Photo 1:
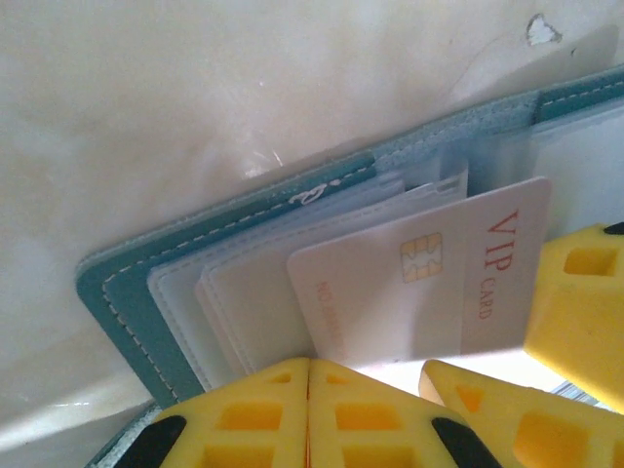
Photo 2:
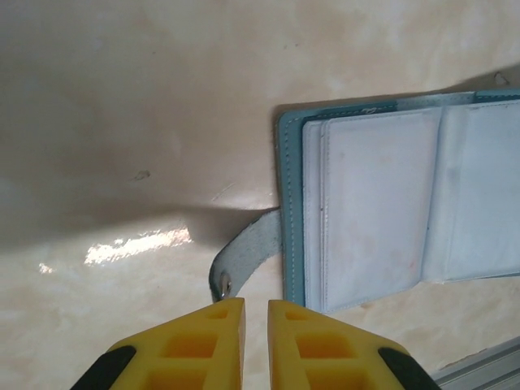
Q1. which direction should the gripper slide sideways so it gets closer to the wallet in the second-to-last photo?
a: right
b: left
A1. b

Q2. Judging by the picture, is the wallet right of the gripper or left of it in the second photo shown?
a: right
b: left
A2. a

